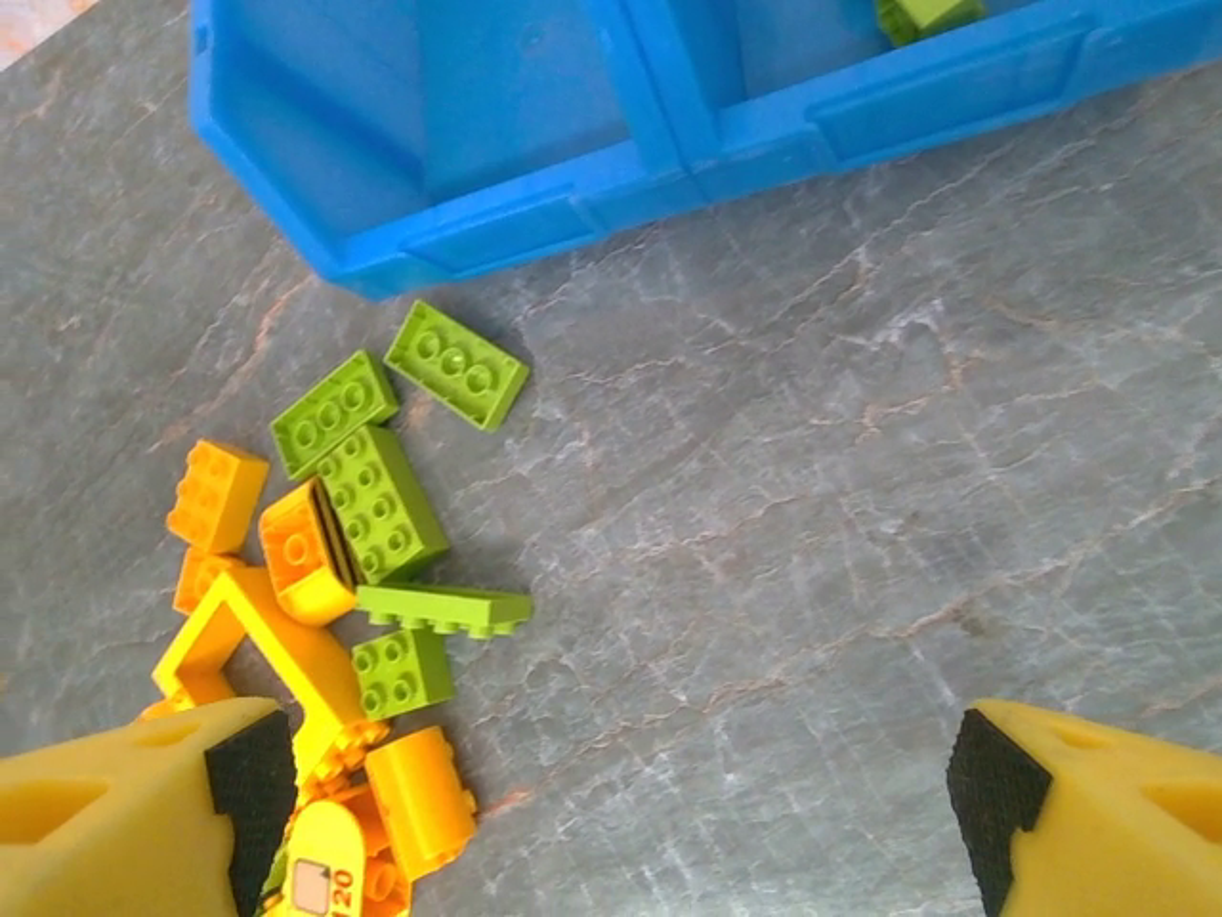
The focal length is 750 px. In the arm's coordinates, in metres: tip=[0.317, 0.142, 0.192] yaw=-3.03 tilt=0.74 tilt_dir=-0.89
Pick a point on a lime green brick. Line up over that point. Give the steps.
Lime green brick: at (485, 612)
Going straight down, the gripper lands at: (851, 629)
Error right in the picture ≈ -0.123 m
Error up in the picture ≈ 0.004 m
Picture right, in the arm's axes = (cos(yaw), sin(yaw)) = (cos(-3.03), sin(-3.03)) = (-0.994, -0.111)
Picture up, in the arm's axes = (-sin(yaw), cos(yaw)) = (0.111, -0.994)
Move = error right × picture right + error up × picture up = -0.123 × (-0.994, -0.111) + 0.004 × (0.111, -0.994) = (0.123, 0.010) m
Target = tip + move = (0.317, 0.142) + (0.123, 0.010) = (0.440, 0.152) m
Distance to move = √(0.123² + 0.010²) = 0.123 m
Lined up already (within 0.02 m)? 0.123 ≥ 0.02, so no
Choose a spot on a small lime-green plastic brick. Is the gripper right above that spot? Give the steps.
Small lime-green plastic brick: at (464, 371)
Going straight down, the gripper lands at: (851, 629)
Error right in the picture ≈ -0.151 m
Error up in the picture ≈ 0.101 m
Picture right, in the arm's axes = (cos(yaw), sin(yaw)) = (cos(-3.03), sin(-3.03)) = (-0.994, -0.111)
Picture up, in the arm's axes = (-sin(yaw), cos(yaw)) = (0.111, -0.994)
Move = error right × picture right + error up × picture up = -0.151 × (-0.994, -0.111) + 0.101 × (0.111, -0.994) = (0.161, -0.084) m
Target = tip + move = (0.317, 0.142) + (0.161, -0.084) = (0.478, 0.058) m
Distance to move = √(0.161² + (-0.084)²) = 0.182 m
Lined up (within 0.02 m)? 0.182 ≥ 0.02, so no
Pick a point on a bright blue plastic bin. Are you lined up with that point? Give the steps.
Bright blue plastic bin: at (426, 142)
Going straight down, the gripper lands at: (851, 629)
Error right in the picture ≈ -0.180 m
Error up in the picture ≈ 0.216 m
Picture right, in the arm's axes = (cos(yaw), sin(yaw)) = (cos(-3.03), sin(-3.03)) = (-0.994, -0.111)
Picture up, in the arm's axes = (-sin(yaw), cos(yaw)) = (0.111, -0.994)
Move = error right × picture right + error up × picture up = -0.180 × (-0.994, -0.111) + 0.216 × (0.111, -0.994) = (0.203, -0.195) m
Target = tip + move = (0.317, 0.142) + (0.203, -0.195) = (0.520, -0.053) m
Distance to move = √(0.203² + (-0.195)²) = 0.281 m
Lined up (within 0.02 m)? 0.281 ≥ 0.02, so no
